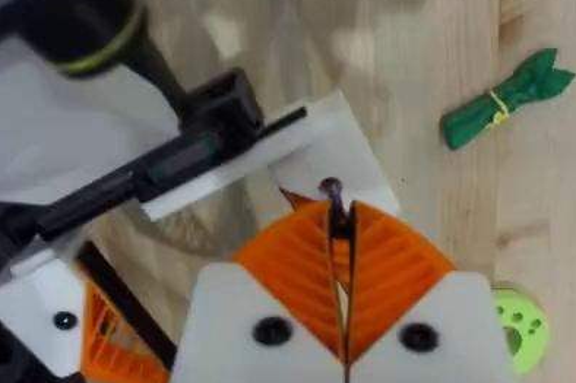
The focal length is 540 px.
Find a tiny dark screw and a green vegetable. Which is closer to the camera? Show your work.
Tiny dark screw: pixel (418, 335), depth ~ 12.0 cm
Green vegetable: pixel (535, 82), depth ~ 37.7 cm
Depths: 12.0 < 37.7
Closer to the camera: tiny dark screw
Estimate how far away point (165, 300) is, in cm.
43.4
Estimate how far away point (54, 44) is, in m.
0.086
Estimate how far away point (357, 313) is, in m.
0.131
